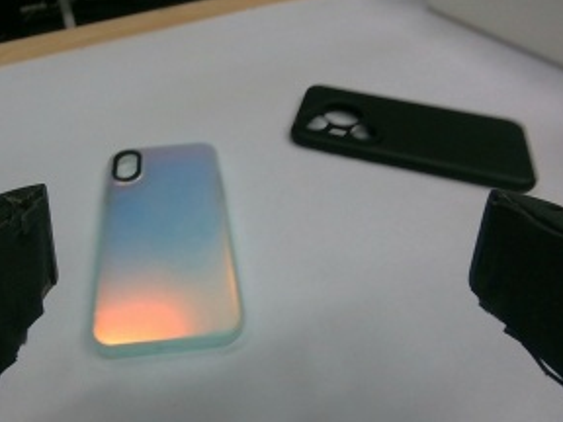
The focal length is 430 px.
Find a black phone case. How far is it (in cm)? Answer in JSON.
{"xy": [454, 143], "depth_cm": 29.8}
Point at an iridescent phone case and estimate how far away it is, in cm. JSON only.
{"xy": [167, 301], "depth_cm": 21.5}
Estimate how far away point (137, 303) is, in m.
0.214
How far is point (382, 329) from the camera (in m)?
0.209
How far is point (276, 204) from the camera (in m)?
0.270
